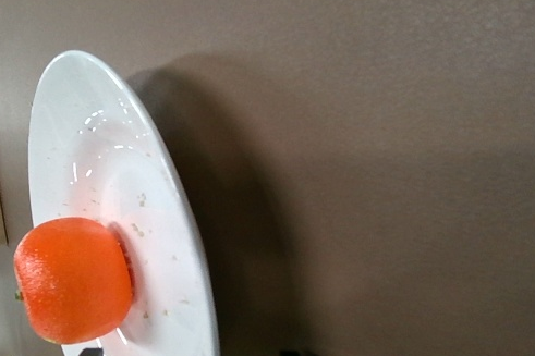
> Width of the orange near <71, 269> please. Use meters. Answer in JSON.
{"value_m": 0.059}
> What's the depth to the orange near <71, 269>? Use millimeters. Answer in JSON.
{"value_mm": 225}
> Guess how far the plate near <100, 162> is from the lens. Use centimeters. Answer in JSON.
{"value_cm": 25.2}
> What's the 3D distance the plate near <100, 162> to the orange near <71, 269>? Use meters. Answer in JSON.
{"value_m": 0.066}
